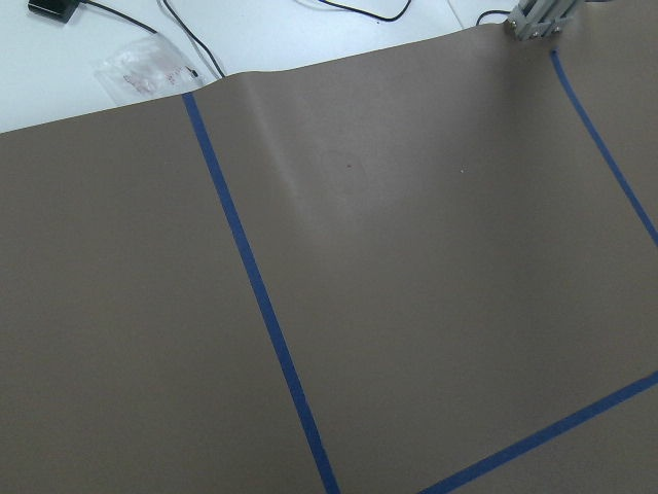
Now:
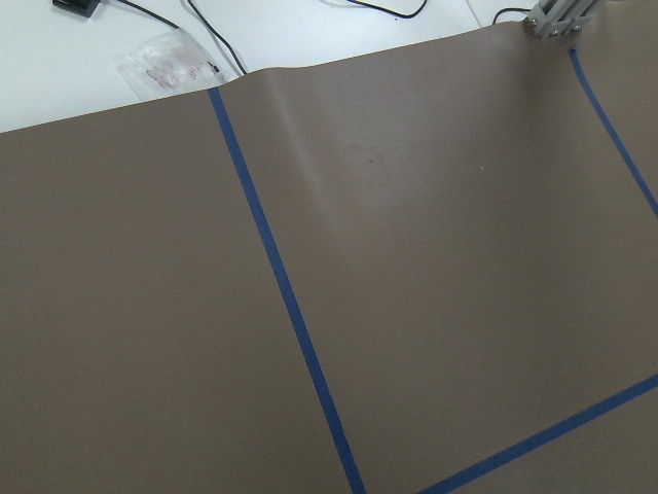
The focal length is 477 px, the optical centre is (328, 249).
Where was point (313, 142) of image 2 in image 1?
[289, 146]
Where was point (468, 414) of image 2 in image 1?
[448, 422]
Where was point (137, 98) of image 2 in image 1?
[113, 103]
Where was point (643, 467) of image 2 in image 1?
[628, 474]
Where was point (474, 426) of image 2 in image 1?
[455, 434]
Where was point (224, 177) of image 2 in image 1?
[199, 183]
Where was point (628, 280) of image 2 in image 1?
[612, 283]
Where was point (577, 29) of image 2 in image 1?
[557, 30]
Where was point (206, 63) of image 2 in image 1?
[184, 68]
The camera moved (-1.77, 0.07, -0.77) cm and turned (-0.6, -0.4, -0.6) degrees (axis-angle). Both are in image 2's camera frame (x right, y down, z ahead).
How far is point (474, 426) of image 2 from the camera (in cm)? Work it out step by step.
Match in image 1: (455, 434)
Lens distortion: small
With the camera's turn undone = (455, 434) rotated by (0.6, 0.4, 0.6) degrees = (456, 430)
Disparity in x = 456 - 474 = -18 px
Pixels from centre = 456 - 328 = 128 px
Depth = (focal length · move right - pixels from centre · move ahead) / disparity = (477 · (-1.77) - 128 · (-0.77)) / (-18) = (-844.29 - (-98.56)) / (-18) = -745.73 / (-18) = 41.4 cm
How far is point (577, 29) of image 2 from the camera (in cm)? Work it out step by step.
Match in image 1: (557, 30)
Lens distortion: small
With the camera's turn undone = (557, 30) rotated by (0.6, 0.4, 0.6) degrees = (565, 26)
Disparity in x = 565 - 577 = -12 px
Pixels from centre = 565 - 328 = 237 px
Depth = (focal length · move right - pixels from centre · move ahead) / disparity = (477 · (-1.77) - 237 · (-0.77)) / (-12) = (-844.29 - (-182.49)) / (-12) = -661.8 / (-12) = 55.1 cm
